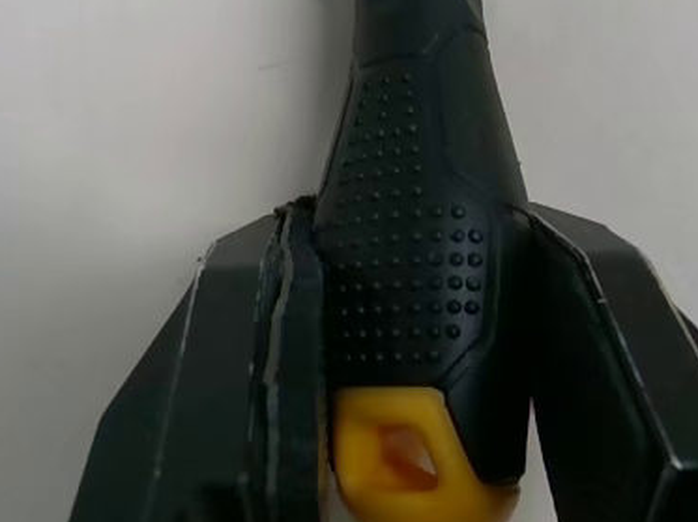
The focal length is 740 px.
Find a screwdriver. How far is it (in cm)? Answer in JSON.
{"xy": [421, 229], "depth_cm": 8.0}
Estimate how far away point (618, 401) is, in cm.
6.1
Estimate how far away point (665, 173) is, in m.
0.108
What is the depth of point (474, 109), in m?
0.088
